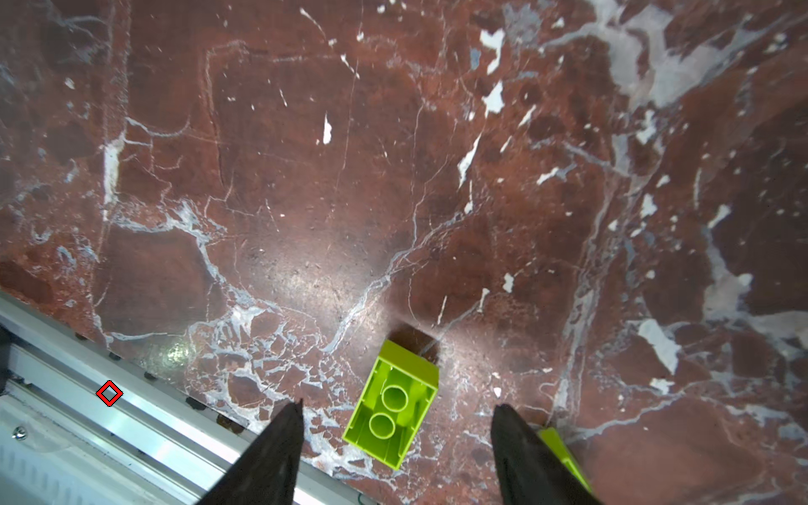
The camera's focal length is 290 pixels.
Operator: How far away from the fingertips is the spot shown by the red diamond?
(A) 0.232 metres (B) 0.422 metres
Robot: (A) 0.232 metres
